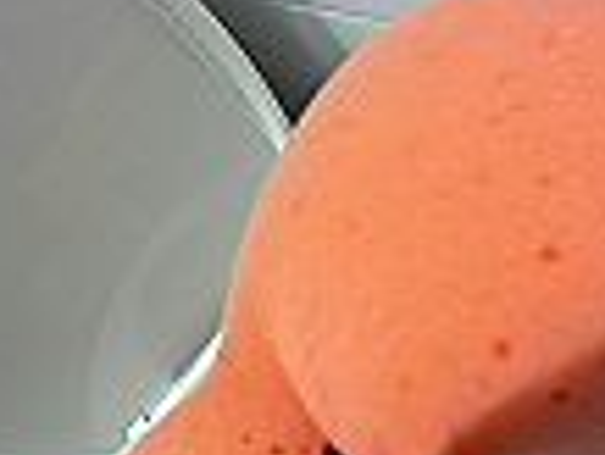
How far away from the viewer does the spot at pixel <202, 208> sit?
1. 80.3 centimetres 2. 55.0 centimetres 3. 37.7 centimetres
3
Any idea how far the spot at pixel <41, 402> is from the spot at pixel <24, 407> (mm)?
12 millimetres.
